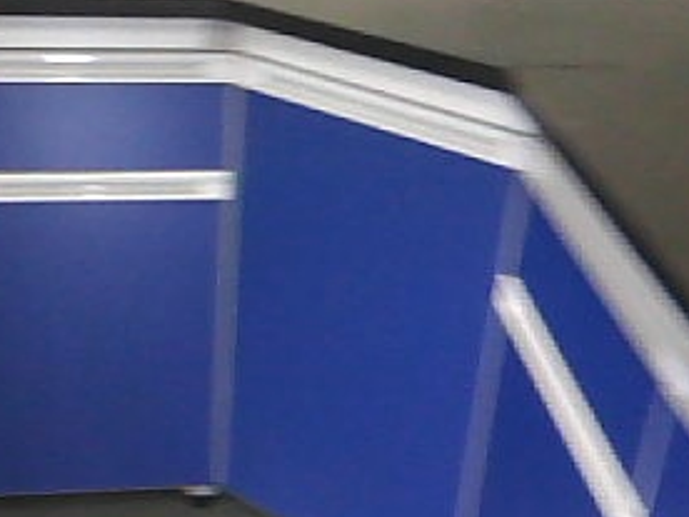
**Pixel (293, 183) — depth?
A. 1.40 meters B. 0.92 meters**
A

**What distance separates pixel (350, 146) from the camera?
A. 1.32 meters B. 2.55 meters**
A

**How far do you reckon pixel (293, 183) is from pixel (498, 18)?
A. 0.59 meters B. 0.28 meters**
B

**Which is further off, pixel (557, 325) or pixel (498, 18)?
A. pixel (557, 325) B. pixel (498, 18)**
B

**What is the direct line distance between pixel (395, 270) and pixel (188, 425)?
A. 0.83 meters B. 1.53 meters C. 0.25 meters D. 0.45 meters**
D

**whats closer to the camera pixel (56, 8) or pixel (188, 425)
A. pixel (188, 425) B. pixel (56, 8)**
B

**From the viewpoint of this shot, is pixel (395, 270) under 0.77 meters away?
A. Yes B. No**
B

